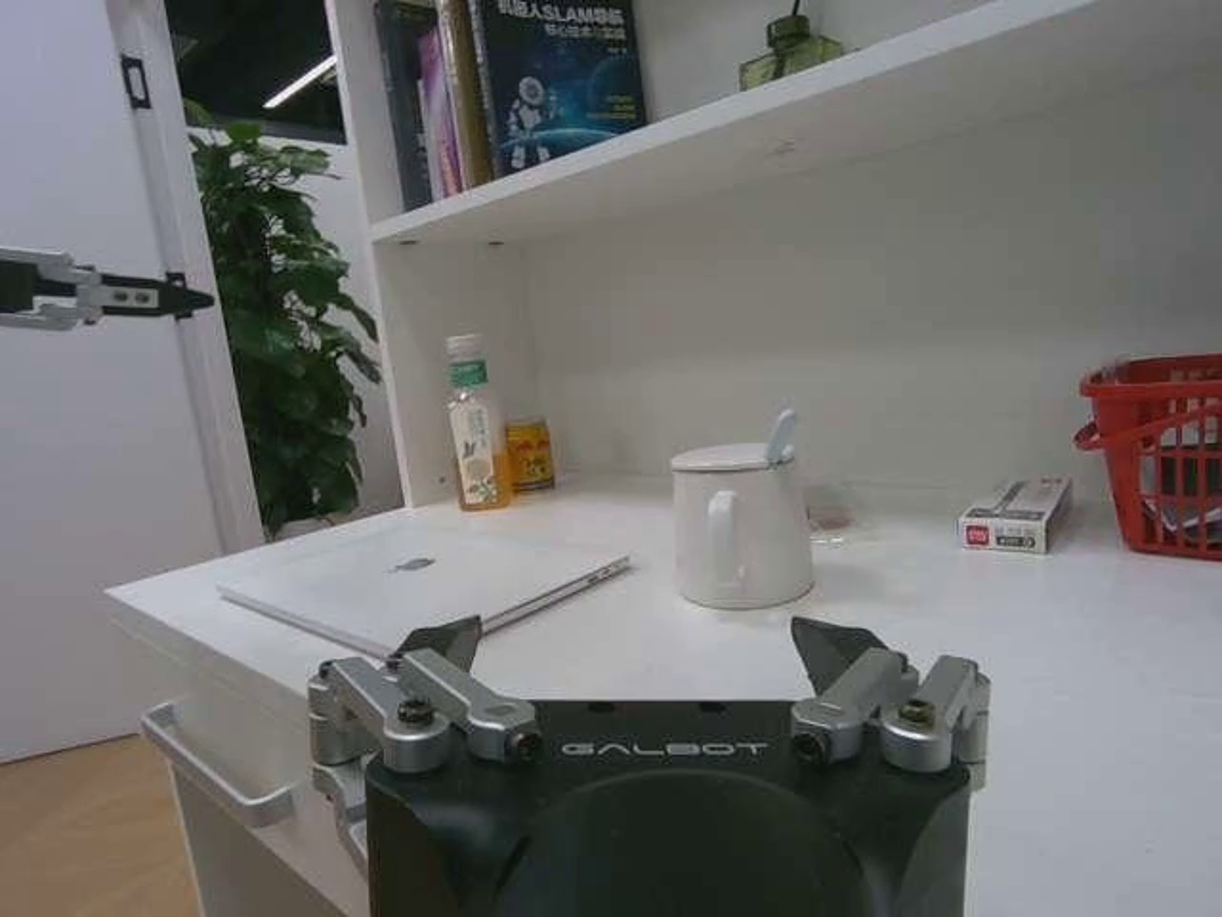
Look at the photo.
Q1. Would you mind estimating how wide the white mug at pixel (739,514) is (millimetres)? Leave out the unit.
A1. 83

